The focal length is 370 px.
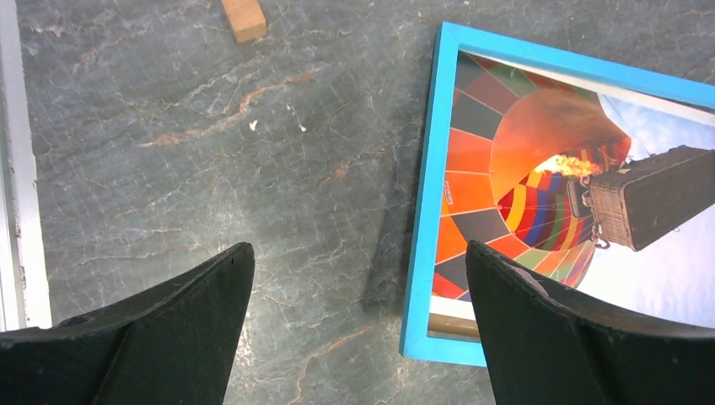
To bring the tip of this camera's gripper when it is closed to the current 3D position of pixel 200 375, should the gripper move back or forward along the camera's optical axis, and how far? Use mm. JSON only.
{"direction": "back", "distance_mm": 50}

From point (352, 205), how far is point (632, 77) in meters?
0.359

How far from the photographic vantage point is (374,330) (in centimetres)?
39.1

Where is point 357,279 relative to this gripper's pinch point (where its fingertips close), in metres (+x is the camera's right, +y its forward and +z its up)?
(-0.005, 0.235, -0.061)

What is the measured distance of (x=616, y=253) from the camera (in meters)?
0.402

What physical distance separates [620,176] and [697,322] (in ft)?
0.601

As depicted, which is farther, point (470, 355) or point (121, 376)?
point (470, 355)

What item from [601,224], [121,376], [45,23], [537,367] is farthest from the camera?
[601,224]

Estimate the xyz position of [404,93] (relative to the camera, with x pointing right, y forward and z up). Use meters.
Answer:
(0.044, 0.390, 0.118)

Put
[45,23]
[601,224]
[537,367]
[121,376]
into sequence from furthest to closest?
[601,224], [45,23], [537,367], [121,376]

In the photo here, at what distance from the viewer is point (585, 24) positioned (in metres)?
0.444

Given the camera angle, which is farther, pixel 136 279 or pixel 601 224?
pixel 601 224

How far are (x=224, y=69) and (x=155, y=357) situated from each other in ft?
1.057

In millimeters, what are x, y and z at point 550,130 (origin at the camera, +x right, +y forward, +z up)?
(211, 409, 83)

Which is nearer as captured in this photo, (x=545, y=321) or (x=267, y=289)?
(x=545, y=321)

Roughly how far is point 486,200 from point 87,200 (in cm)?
37.8

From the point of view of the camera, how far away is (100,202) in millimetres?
323

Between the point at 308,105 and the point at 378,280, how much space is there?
0.639 feet

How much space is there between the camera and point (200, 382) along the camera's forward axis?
100 millimetres

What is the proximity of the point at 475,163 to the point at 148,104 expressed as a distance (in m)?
0.323

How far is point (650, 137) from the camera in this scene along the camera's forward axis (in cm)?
43.4

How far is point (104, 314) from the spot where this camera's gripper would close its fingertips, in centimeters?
8.9

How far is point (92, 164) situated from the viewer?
32.0 centimetres

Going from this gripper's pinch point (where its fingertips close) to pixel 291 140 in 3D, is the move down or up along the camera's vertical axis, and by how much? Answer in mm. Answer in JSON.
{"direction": "up", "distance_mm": 81}

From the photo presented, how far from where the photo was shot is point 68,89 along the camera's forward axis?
31.3 centimetres

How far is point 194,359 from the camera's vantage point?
96 millimetres

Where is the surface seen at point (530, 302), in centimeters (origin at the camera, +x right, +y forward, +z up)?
(4.2, 9.1, -2.5)
